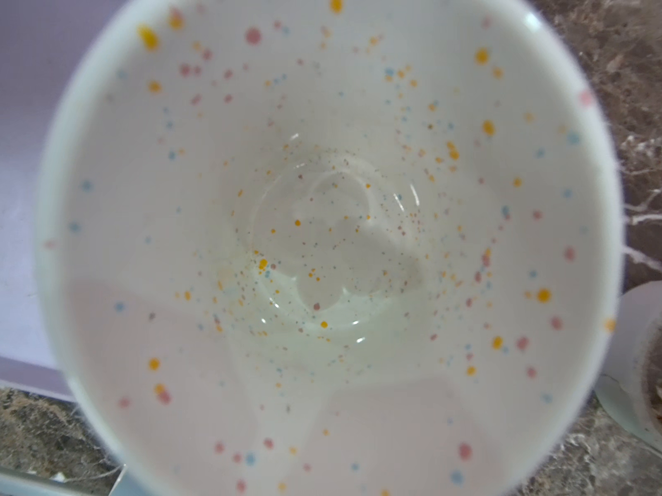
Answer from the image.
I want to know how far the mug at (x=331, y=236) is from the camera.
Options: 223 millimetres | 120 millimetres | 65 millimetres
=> 120 millimetres
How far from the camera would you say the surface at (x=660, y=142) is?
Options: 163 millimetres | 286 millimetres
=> 163 millimetres
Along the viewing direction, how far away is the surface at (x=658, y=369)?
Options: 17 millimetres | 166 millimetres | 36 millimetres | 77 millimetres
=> 166 millimetres
